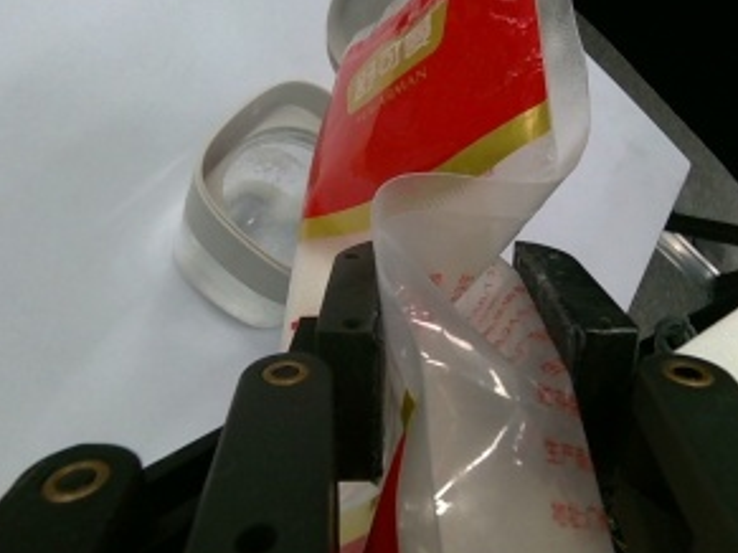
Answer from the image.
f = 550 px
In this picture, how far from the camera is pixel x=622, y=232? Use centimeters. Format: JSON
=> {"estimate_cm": 41.3}
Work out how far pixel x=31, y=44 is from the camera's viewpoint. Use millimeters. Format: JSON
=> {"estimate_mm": 286}
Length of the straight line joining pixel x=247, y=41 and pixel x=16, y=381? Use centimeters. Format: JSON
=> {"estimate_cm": 22.1}
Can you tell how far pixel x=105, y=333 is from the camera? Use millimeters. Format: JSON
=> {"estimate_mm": 266}
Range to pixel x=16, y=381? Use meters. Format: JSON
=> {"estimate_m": 0.249}
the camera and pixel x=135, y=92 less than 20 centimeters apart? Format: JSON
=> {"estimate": false}
